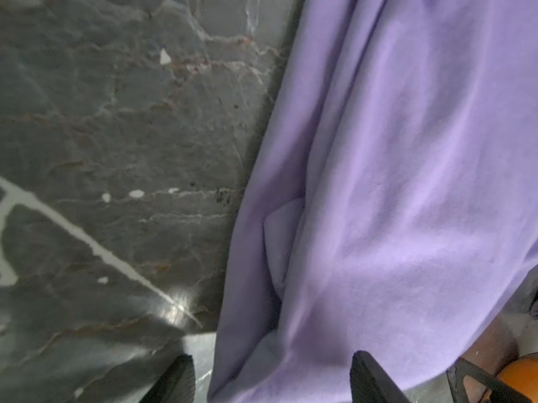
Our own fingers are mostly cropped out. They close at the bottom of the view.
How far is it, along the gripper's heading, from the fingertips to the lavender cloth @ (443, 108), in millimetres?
Looks like 43 mm.
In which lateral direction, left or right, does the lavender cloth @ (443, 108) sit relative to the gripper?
Right, as far as I can tell.
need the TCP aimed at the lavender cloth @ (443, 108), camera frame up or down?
Nudge it up.
